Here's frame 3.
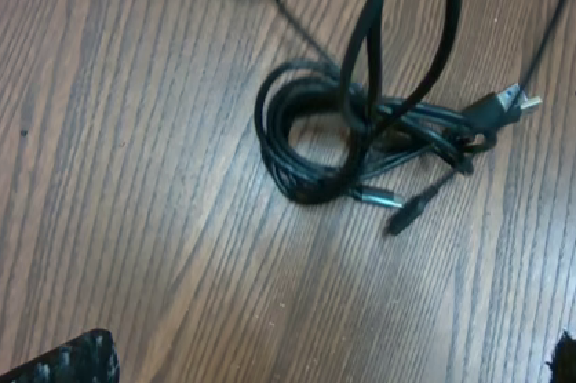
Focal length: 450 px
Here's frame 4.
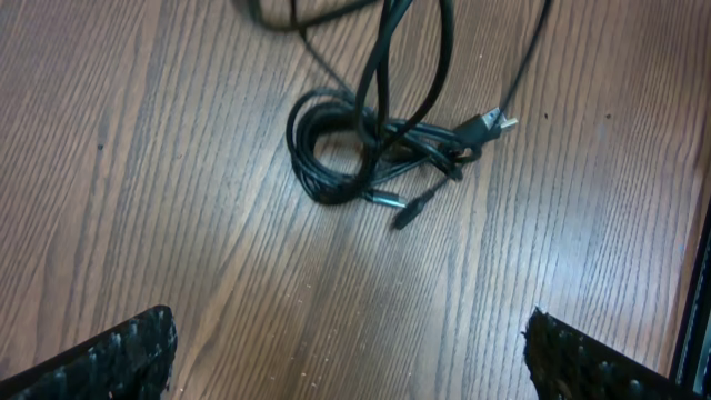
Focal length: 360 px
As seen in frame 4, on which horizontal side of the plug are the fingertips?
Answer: Left.
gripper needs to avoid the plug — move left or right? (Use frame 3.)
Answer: Left.
